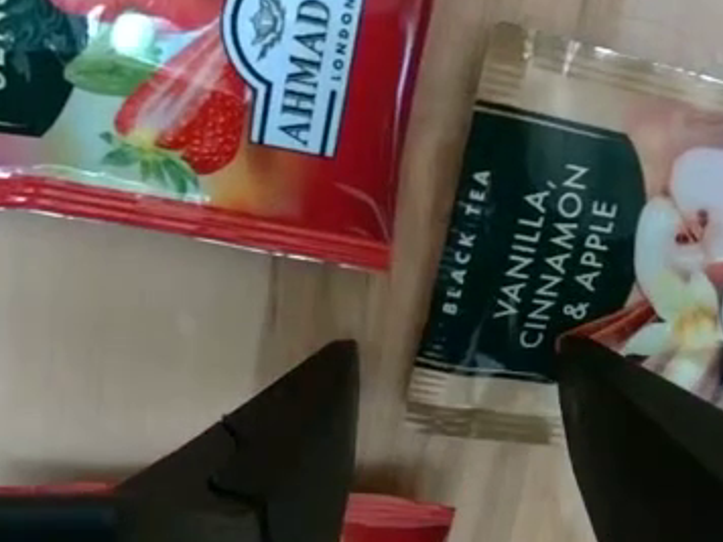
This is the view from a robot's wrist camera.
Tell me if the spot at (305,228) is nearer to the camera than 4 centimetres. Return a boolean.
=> false
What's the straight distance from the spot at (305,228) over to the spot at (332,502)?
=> It's about 39 millimetres.
